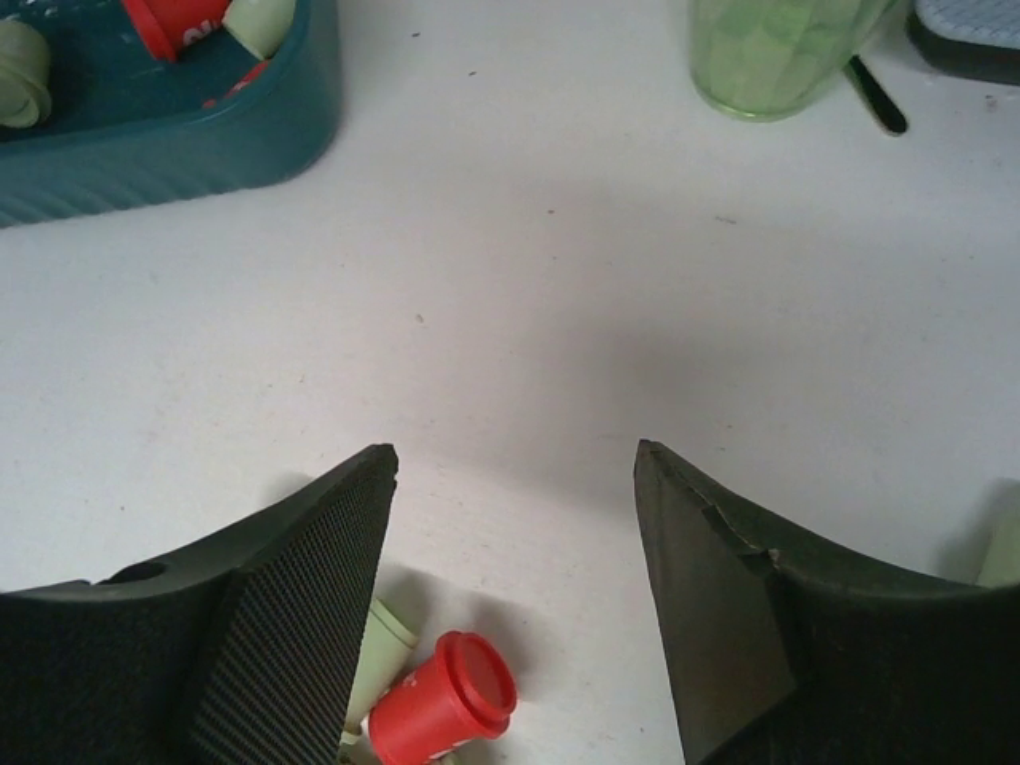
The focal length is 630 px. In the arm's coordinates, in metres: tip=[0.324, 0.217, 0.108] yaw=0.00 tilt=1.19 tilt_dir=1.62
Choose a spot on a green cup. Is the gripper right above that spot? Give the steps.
Green cup: pixel (767, 56)
Where the gripper would land: (531, 508)
Error right in the image ≈ 0.094 m
Error up in the image ≈ 0.158 m
Image right, in the arm's axes = (cos(yaw), sin(yaw)) = (cos(0.00), sin(0.00)) = (1.000, 0.000)
Image up, in the arm's axes = (-sin(yaw), cos(yaw)) = (0.000, 1.000)
Move = error right · image right + error up · image up = 0.094 · (1.000, 0.000) + 0.158 · (0.000, 1.000) = (0.094, 0.158) m
Target = tip + move = (0.324, 0.217) + (0.094, 0.158) = (0.418, 0.375) m
Length of the move = √(0.094² + 0.158²) = 0.184 m
Lined up (within 0.02 m)? 0.184 ≥ 0.02, so no
